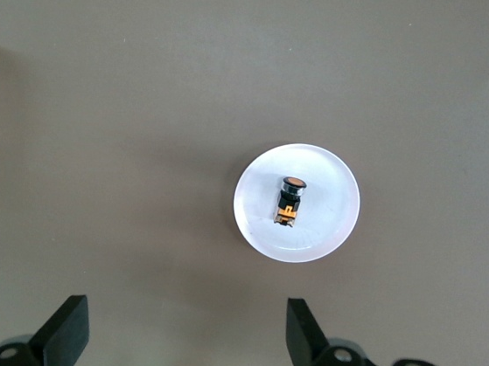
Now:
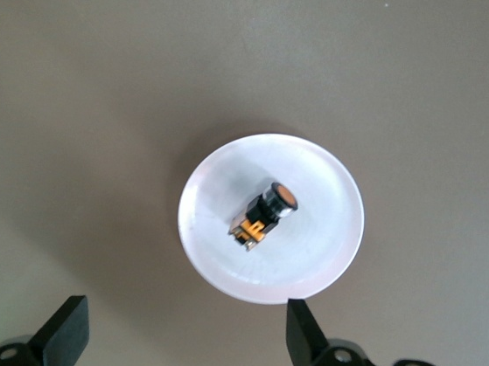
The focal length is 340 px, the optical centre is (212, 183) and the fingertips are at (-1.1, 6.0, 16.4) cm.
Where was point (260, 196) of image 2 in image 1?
[281, 190]
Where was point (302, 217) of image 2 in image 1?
[314, 189]
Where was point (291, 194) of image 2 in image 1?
[299, 179]
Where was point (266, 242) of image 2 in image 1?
[300, 216]
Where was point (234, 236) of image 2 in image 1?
[278, 222]
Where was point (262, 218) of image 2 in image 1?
[289, 202]
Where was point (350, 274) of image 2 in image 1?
[366, 217]
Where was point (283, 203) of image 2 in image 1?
[296, 186]
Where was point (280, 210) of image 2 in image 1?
[296, 192]
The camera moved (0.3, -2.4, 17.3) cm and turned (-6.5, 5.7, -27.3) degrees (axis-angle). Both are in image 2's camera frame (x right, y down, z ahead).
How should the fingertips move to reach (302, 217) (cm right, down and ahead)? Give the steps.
Match in image 1: (314, 189)
Lens distortion: small
Corrected for the turn = (314, 189) rotated by (6.5, -5.7, 27.3) degrees = (274, 189)
Shift in x = 274 − 302 = -28 px
Pixels from centre = 274 − 212 = 62 px
Depth = (focal length × move right − pixels from centre × move ahead) ÷ shift = (340 × 0.3 − 62 × 17.3) ÷ (-28) = (102 − 1072.6) ÷ (-28) = -970.6 ÷ (-28) = 34.7 cm
Right of the camera = (x − centre x) × depth ÷ focal length = (302 − 212) × 34.7 ÷ 340 = 9.2 cm
Down from the camera = (y − centre y) × depth ÷ focal length = (217 − 183) × 34.7 ÷ 340 = 3.5 cm
From the fingertips = (right, down, depth) − fingertips = (9.2, 3.5, 34.7) − (-1.1, 6.0, 16.4) = (10.3, -2.5, 18.3) cm
Would closing now pinch that exact spot? no
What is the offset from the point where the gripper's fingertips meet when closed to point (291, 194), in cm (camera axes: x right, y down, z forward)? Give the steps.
Match in image 1: (299, 179)
Lens distortion: small
Corrected for the turn = (299, 179) rotated by (6.5, -5.7, 27.3) degrees = (266, 174)
Shift in x = 266 − 291 = -25 px
Pixels from centre = 266 − 212 = 54 px
Depth = (focal length × move right − pixels from centre × move ahead) ÷ shift = (340 × 0.3 − 54 × 17.3) ÷ (-25) = (102 − 934.2) ÷ (-25) = -832.2 ÷ (-25) = 33.3 cm
Right of the camera = (x − centre x) × depth ÷ focal length = (291 − 212) × 33.3 ÷ 340 = 7.7 cm
Down from the camera = (y − centre y) × depth ÷ focal length = (194 − 183) × 33.3 ÷ 340 = 1.1 cm
From the fingertips = (right, down, depth) − fingertips = (7.7, 1.1, 33.3) − (-1.1, 6.0, 16.4) = (8.8, -4.9, 16.9) cm
Would closing now pinch that exact spot? no
